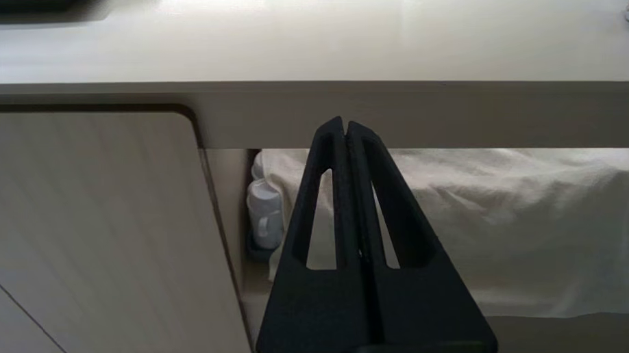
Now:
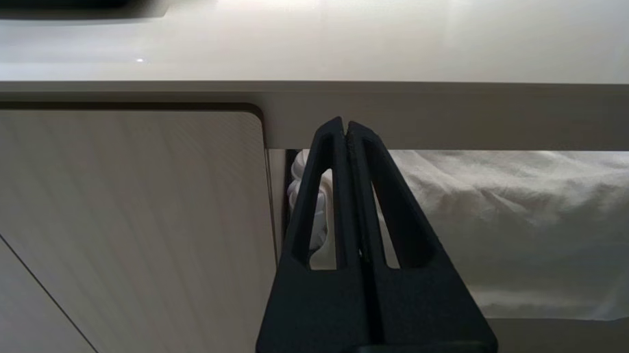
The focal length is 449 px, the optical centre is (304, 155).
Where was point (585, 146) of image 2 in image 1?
[517, 143]
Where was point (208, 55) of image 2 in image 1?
[140, 57]
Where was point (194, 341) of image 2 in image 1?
[160, 340]
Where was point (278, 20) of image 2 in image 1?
[216, 22]
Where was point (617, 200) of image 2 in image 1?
[572, 197]
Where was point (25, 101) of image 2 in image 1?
out of view
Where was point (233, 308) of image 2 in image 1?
[193, 308]
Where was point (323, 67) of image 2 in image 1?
[251, 68]
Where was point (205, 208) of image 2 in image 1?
[150, 209]
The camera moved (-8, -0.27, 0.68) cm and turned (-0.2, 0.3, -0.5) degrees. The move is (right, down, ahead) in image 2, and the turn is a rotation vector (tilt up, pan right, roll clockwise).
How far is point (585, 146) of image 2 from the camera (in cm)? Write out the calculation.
Match in image 1: (517, 143)
Lens distortion: small
Without the rotation = (517, 143) rotated by (0.2, -0.3, 0.5) degrees = (514, 143)
Disparity in x = 514 - 585 = -71 px
Pixels from centre = 514 - 304 = 210 px
Depth = (focal length * move right - pixels from centre * move ahead) / disparity = (449 * (-8) - 210 * 0.68) / (-71) = (-3592 - 142.8) / (-71) = -3734.8 / (-71) = 52.6 cm
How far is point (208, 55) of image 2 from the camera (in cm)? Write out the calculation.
Match in image 1: (140, 57)
Lens distortion: small
Without the rotation = (140, 57) rotated by (0.2, -0.3, 0.5) degrees = (138, 54)
Disparity in x = 138 - 208 = -70 px
Pixels from centre = 138 - 304 = -166 px
Depth = (focal length * move right - pixels from centre * move ahead) / disparity = (449 * (-8) - (-166) * 0.68) / (-70) = (-3592 - (-112.88)) / (-70) = -3479.12 / (-70) = 49.7 cm
